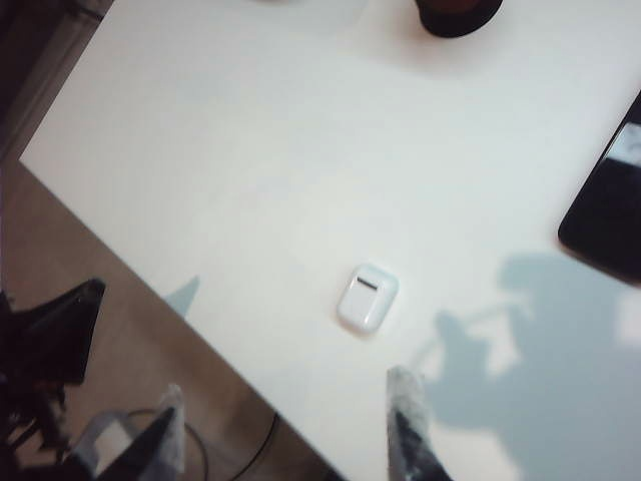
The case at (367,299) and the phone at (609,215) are twenty centimetres apart.
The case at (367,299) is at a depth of forty centimetres.
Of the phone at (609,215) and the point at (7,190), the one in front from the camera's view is the phone at (609,215).
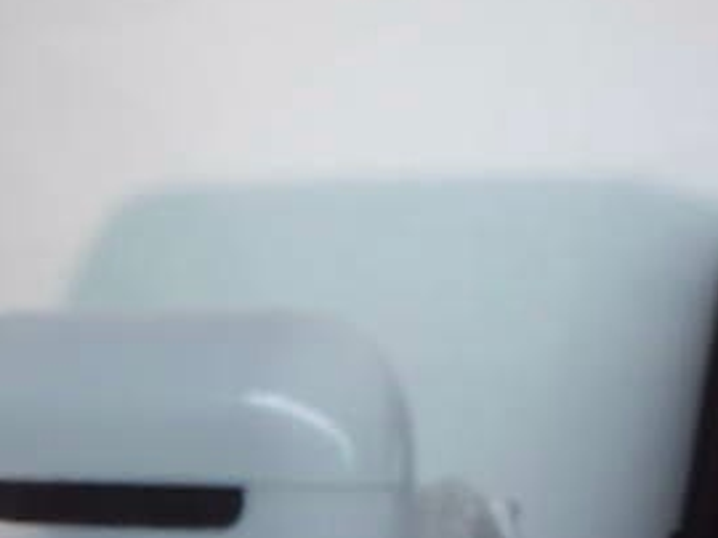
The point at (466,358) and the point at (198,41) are six centimetres apart.
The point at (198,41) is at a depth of sixteen centimetres.
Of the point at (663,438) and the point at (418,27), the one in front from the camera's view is the point at (663,438).
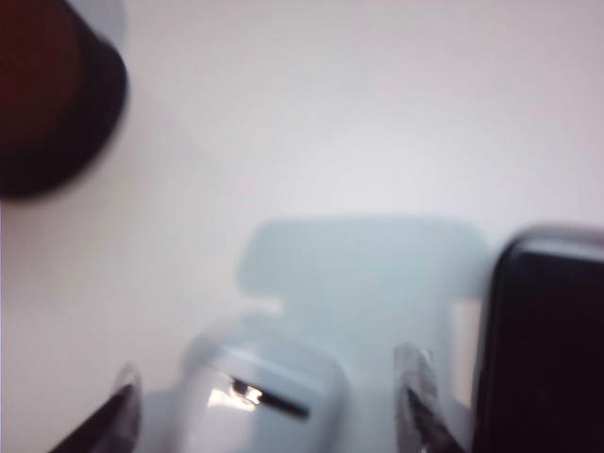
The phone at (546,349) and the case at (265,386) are eight centimetres apart.
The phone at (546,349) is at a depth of twelve centimetres.
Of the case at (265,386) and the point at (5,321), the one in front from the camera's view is the case at (265,386).
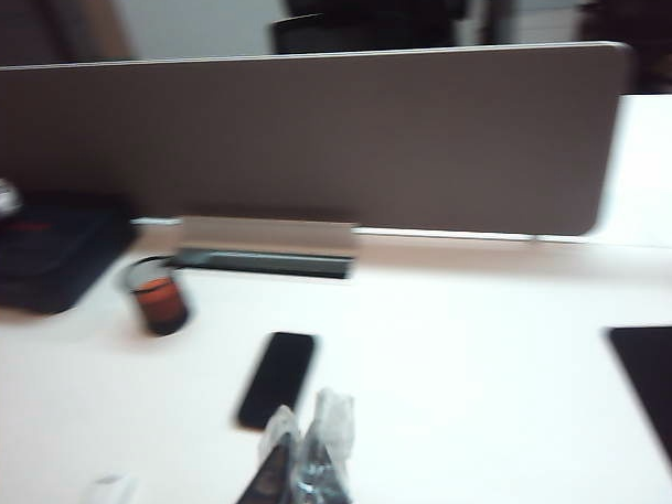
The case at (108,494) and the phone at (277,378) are twenty-four centimetres apart.
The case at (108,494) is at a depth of sixty centimetres.
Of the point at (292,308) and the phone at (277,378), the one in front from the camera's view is the phone at (277,378).
